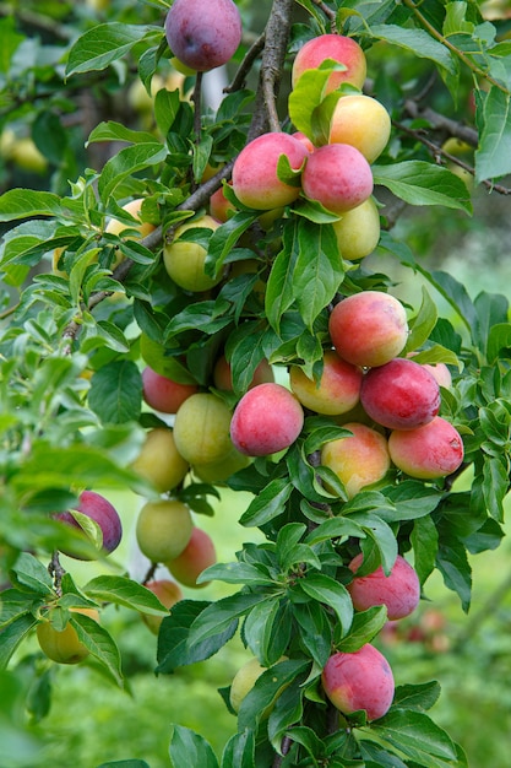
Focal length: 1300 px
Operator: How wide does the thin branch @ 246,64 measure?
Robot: 0.7 cm
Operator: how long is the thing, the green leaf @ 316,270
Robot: 5.7 cm
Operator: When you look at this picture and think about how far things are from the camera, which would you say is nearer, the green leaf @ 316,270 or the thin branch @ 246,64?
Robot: the green leaf
